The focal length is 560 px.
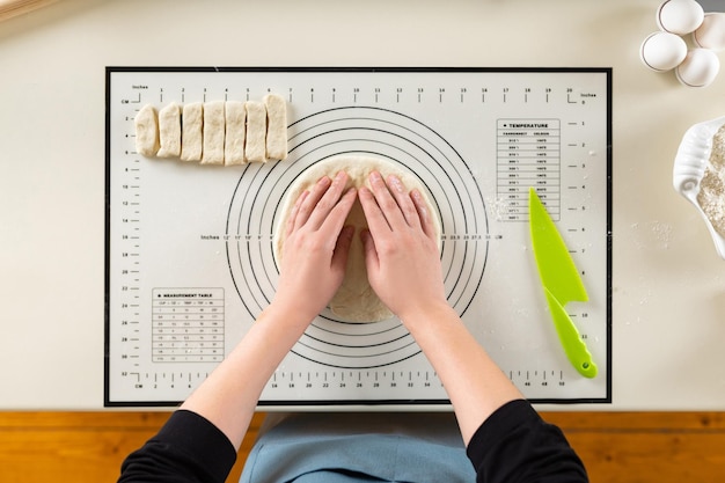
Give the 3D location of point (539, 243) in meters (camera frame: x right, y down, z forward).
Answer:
(0.24, 0.00, 0.75)

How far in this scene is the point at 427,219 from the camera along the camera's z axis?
0.73 metres

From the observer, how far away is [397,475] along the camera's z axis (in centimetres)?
65

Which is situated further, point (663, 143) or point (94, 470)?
point (94, 470)

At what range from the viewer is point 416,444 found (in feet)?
2.32

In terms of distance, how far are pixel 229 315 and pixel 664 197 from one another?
607mm

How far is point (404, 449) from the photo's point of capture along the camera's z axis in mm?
692

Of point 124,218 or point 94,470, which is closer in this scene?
point 124,218

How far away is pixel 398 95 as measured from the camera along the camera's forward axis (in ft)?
2.46

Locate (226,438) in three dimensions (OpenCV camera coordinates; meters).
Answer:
(-0.15, 0.22, 0.62)

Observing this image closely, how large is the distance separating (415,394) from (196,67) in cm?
52

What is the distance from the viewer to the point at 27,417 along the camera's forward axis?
968 millimetres

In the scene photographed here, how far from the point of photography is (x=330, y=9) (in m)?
0.75

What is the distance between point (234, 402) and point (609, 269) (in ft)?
1.69

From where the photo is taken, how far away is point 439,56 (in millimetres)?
749

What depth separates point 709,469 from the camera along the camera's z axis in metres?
0.97

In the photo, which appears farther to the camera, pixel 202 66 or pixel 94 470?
pixel 94 470

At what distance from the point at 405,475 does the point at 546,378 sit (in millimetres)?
239

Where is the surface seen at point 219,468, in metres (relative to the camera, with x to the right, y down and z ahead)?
(-0.16, 0.25, 0.61)

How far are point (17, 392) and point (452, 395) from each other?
58 centimetres

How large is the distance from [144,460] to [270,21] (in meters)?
0.55
